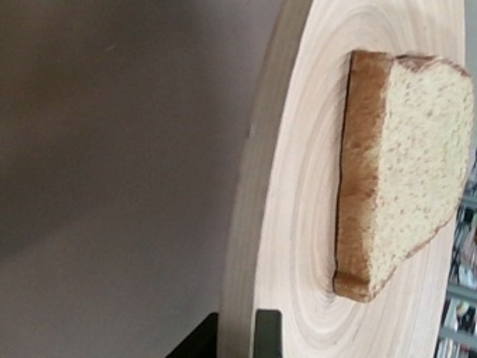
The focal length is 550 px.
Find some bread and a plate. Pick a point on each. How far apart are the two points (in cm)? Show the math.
Bread: at (413, 157), depth ~ 24.1 cm
Plate: at (379, 40), depth ~ 23.0 cm
Gap across the image ~ 5.3 cm
Depth gap = 24.1 - 23.0 = 1.1 cm
Distance = sqrt(gap across the image**2 + depth gap**2) = sqrt(5.3**2 + 1.1**2) = 5.4 cm
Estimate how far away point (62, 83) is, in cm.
22.1
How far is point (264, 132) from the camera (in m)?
0.13
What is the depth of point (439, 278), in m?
0.34
